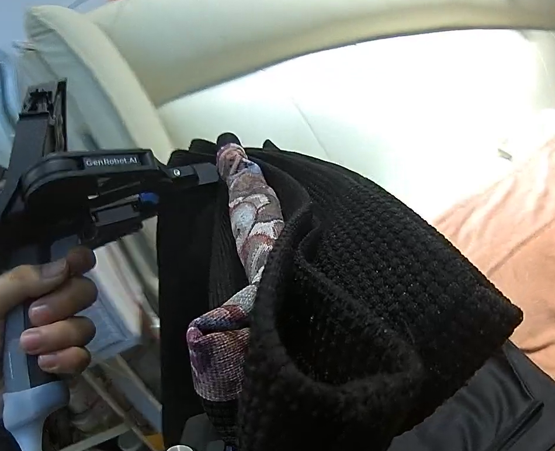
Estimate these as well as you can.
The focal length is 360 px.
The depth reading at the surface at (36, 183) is 0.152m.
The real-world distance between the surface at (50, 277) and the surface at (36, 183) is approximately 0.053m.
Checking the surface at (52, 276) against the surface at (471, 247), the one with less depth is the surface at (52, 276).
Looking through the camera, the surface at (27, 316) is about 0.163m away.
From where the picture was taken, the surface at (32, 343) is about 0.155m away.
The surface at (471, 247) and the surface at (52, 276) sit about 0.660m from each other.
